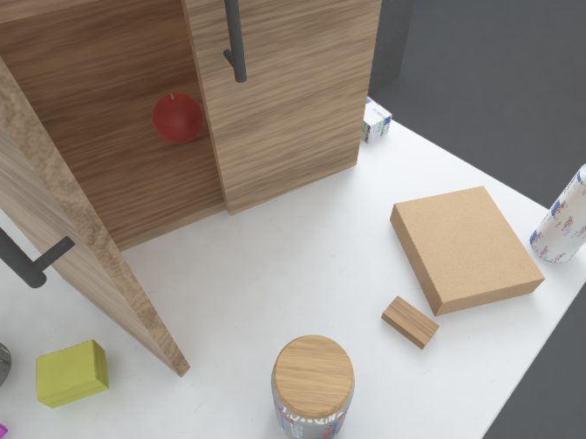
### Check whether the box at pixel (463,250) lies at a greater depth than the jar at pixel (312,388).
yes

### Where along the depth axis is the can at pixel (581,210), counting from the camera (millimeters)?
approx. 468 mm

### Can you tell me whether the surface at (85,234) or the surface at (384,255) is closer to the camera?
the surface at (85,234)

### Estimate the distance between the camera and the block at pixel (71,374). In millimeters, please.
approx. 435 mm

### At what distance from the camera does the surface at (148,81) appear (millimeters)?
approx. 705 mm

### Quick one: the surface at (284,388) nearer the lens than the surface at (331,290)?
yes

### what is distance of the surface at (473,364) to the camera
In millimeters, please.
approx. 471 mm

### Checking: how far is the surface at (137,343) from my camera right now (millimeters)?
approx. 490 mm

